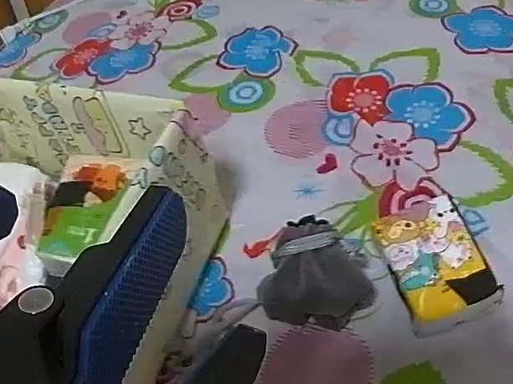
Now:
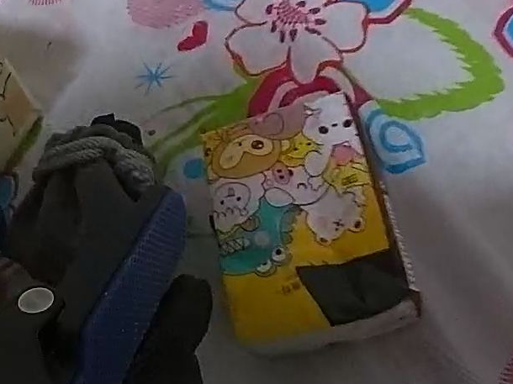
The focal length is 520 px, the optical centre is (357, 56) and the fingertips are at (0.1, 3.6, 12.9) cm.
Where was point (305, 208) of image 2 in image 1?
[440, 253]
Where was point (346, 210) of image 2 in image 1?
[462, 252]
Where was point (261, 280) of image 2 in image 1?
[428, 289]
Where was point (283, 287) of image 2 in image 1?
[441, 290]
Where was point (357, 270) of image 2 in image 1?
[475, 279]
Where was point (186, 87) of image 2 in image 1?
[333, 196]
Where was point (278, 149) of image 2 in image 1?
[419, 226]
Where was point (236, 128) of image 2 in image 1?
[393, 217]
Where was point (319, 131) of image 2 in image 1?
[437, 215]
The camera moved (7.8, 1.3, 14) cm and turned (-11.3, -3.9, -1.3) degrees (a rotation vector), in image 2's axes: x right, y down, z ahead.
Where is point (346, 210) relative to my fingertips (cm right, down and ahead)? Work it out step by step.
Match in image 1: (462, 252)
Lens distortion: too large to triangulate
Estimated depth ~ 14.1 cm
Right of the camera = (x - centre x) * depth / focal length = (346 - 357) * 14.1 / 520 = -0.3 cm
Down from the camera = (y - centre y) * depth / focal length = (210 - 56) * 14.1 / 520 = 4.2 cm
Offset = (right, down, depth) - fingertips = (-0.3, 4.2, 14.1) - (0.1, 3.6, 12.9) = (-0.4, 0.6, 1.2) cm
Between the fingers? maybe
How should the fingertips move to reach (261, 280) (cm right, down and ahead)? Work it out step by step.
Match in image 1: (428, 289)
Lens distortion: too large to triangulate
Estimated depth ~ 12.7 cm
Right of the camera ~ -2.6 cm
Down from the camera ~ 5.9 cm
Offset = (right, down, depth) - fingertips = (-2.6, 5.9, 12.7) - (0.1, 3.6, 12.9) = (-2.7, 2.3, -0.2) cm
Between the fingers? no
